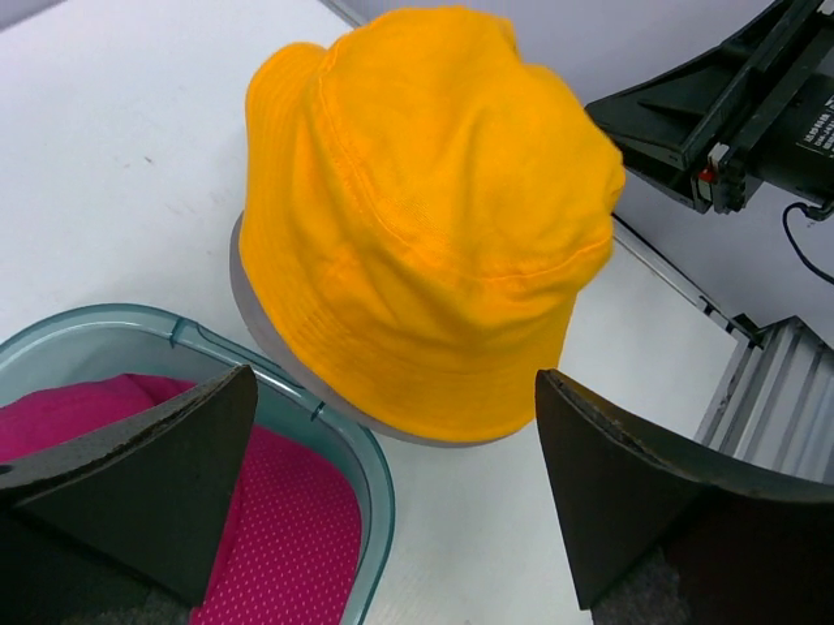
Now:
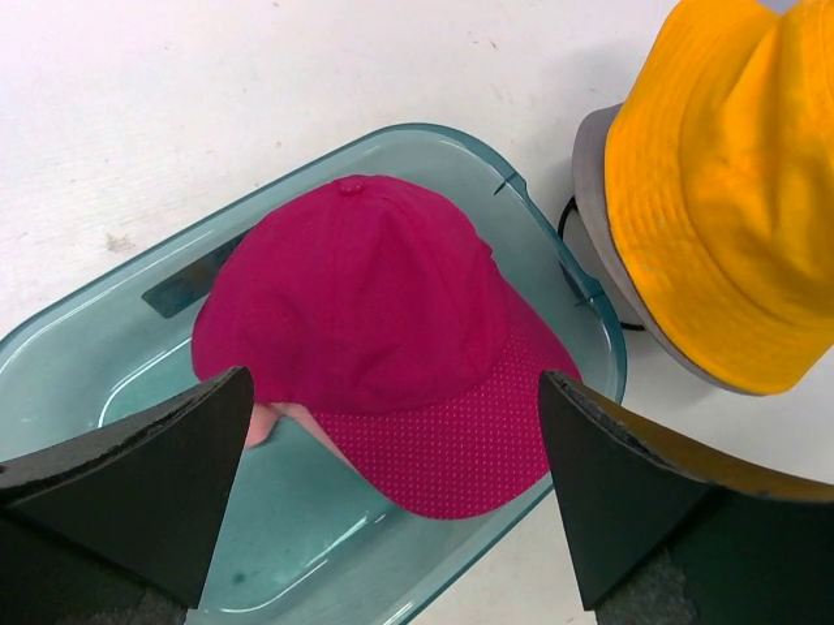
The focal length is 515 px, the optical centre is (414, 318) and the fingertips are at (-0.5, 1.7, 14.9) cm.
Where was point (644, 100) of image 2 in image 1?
[255, 205]
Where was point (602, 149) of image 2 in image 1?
[242, 266]
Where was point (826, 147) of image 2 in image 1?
[375, 232]
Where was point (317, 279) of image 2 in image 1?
out of view
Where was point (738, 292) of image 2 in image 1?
[421, 367]
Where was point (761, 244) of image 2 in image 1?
[396, 329]
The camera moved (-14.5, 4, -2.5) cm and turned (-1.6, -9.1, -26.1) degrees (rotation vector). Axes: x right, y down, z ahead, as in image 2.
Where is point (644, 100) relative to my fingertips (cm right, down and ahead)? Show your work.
In image 1: (255, 205)
Lens distortion: small
Without the rotation = (255, 205) rotated by (1.6, 9.1, 26.1) degrees = (404, 154)
Parallax in x = 404 - 644 = -240 px
Pixels from centre = 404 - 414 = -10 px
Depth = (focal length * move right - pixels from centre * move ahead) / parallax = (515 * (-14.5) - (-10) * (-2.5)) / (-240) = (-7467.5 - 25) / (-240) = -7492.5 / (-240) = 31.2 cm
Right of the camera: about 14.1 cm
Down from the camera: about -13.4 cm
From the fingertips = (right, down, depth) - fingertips = (14.1, -13.4, 31.2) - (-0.5, 1.7, 14.9) = (14.6, -15.1, 16.3) cm
Between the fingers? no
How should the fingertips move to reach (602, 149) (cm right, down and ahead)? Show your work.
In image 1: (242, 266)
Lens distortion: small
Without the rotation = (242, 266) rotated by (1.6, 9.1, 26.1) degrees = (368, 203)
Parallax in x = 368 - 602 = -234 px
Pixels from centre = 368 - 414 = -46 px
Depth = (focal length * move right - pixels from centre * move ahead) / parallax = (515 * (-14.5) - (-46) * (-2.5)) / (-234) = (-7467.5 - 115) / (-234) = -7582.5 / (-234) = 32.4 cm
Right of the camera: about 12.0 cm
Down from the camera: about -10.8 cm
From the fingertips = (right, down, depth) - fingertips = (12.0, -10.8, 32.4) - (-0.5, 1.7, 14.9) = (12.5, -12.5, 17.5) cm
Between the fingers? no
